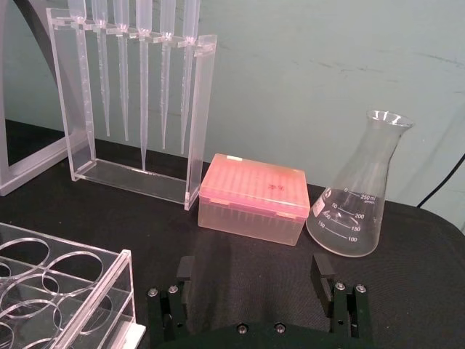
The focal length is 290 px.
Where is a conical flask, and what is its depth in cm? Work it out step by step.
Location: (358, 198)
Endpoints: (335, 254), (378, 110)
Apparent span = sqrt((378 - 335)^2 + (254 - 110)^2) = 150 px
True span ≈ 15.7 cm
Distance = focal length * true span / apparent span = 290 * 15.7 / 150 = 30.4 cm
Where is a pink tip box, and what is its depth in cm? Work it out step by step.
Location: (255, 197)
Endpoints: (199, 188), (308, 210)
Apparent span = sqrt((308 - 199)^2 + (210 - 188)^2) = 111 px
True span ≈ 11.5 cm
Distance = focal length * true span / apparent span = 290 * 11.5 / 111 = 30.0 cm
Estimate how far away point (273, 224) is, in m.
0.308
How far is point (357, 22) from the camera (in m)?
0.571
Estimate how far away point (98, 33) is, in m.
0.276
